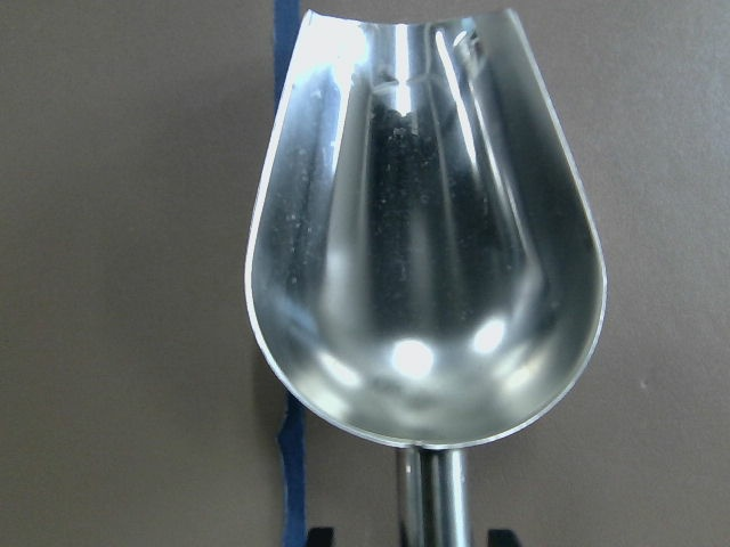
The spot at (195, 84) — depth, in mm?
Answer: 196 millimetres
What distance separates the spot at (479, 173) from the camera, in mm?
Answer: 180 millimetres
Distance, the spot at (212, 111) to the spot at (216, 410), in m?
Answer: 0.11 metres
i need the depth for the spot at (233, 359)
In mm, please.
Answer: 184 millimetres
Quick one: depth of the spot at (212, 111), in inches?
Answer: 8 inches
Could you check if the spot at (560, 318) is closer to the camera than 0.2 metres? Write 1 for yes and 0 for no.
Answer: 1
